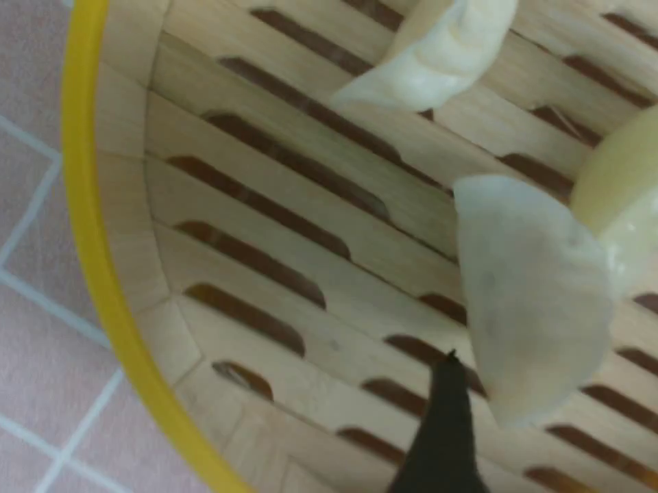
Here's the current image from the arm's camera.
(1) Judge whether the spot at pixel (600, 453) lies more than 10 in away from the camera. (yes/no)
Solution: no
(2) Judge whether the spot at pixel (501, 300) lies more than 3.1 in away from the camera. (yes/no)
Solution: yes
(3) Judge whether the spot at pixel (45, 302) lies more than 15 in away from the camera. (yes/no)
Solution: no
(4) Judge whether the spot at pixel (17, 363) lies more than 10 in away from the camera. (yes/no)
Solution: no
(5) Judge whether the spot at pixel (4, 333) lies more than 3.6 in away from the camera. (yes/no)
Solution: yes
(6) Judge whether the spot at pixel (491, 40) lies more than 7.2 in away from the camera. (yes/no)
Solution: no
